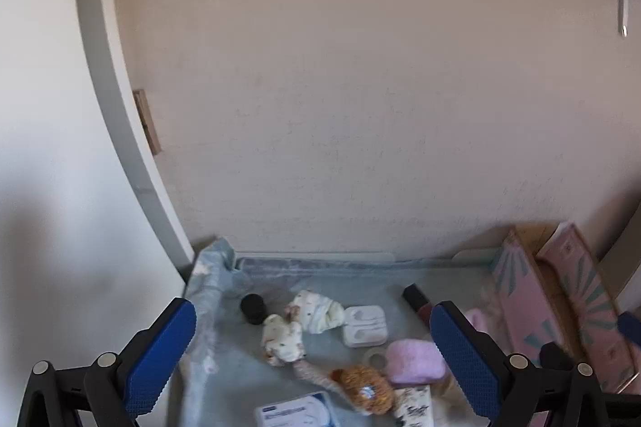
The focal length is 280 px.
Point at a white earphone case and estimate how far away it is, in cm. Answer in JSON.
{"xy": [364, 325], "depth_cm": 37.1}
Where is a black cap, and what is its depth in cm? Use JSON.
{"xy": [254, 307], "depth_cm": 39.2}
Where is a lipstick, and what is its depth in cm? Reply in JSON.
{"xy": [417, 303], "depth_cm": 37.5}
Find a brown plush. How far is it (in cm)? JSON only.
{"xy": [363, 389], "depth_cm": 29.0}
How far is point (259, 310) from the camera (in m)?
0.389
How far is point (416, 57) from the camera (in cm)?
24.5
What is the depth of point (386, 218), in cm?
40.6
